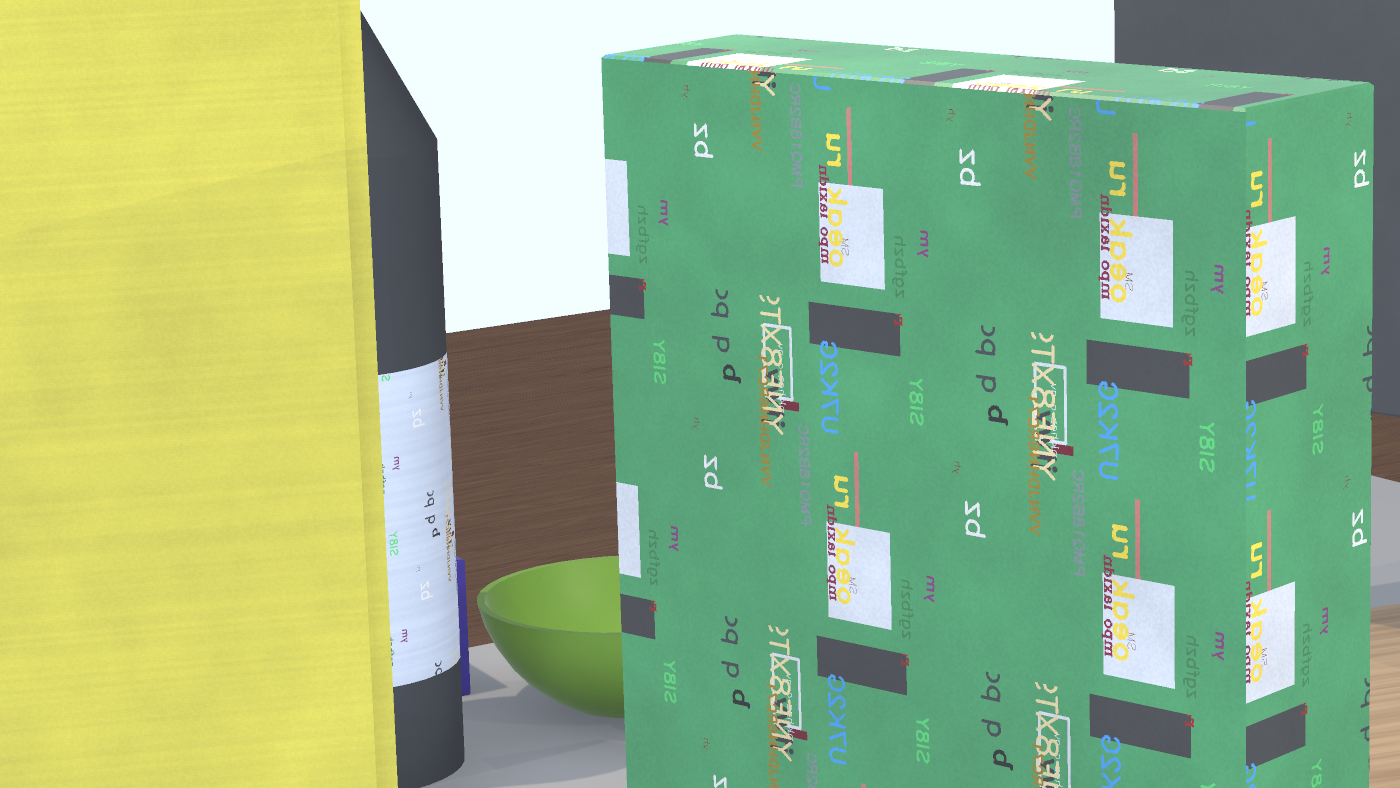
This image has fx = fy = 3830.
Input: distance from camera to pixel (1169, 500)? (in cm) Return JSON.
Output: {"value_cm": 85.2}
Input: Is pixel (580, 411) nearer than 1000 cm to the camera or not? Return JSON.
Output: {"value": true}
Input: depth of pixel (161, 787)
(in cm) Return JSON.
Output: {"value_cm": 103.3}
Input: Can you tell how far pixel (989, 124) is from the camera? (in cm) Return JSON.
Output: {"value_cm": 86.8}
Input: What's the depth to pixel (773, 749)? (in cm) Return JSON.
Output: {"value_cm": 94.9}
